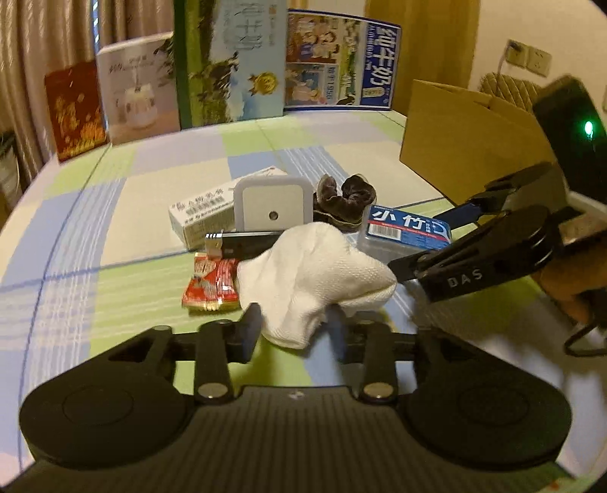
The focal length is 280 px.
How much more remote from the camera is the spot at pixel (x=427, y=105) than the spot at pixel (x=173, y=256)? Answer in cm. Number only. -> 7.7
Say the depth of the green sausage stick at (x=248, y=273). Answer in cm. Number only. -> Not in frame
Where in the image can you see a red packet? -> (x=213, y=284)
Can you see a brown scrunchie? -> Yes
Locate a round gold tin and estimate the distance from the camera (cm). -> Not in view
